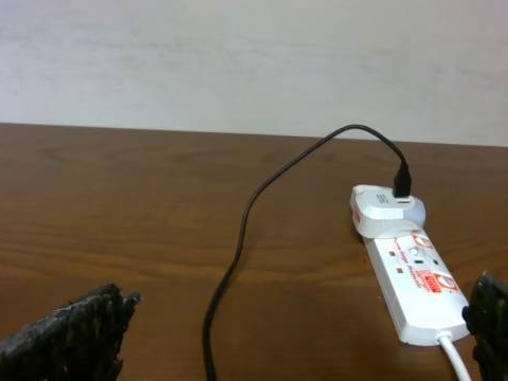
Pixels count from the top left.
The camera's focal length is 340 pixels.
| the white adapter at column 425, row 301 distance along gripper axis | 14.3 centimeters |
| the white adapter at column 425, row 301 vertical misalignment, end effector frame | 12.6 centimeters down |
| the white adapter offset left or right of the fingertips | 11.1 centimeters right |
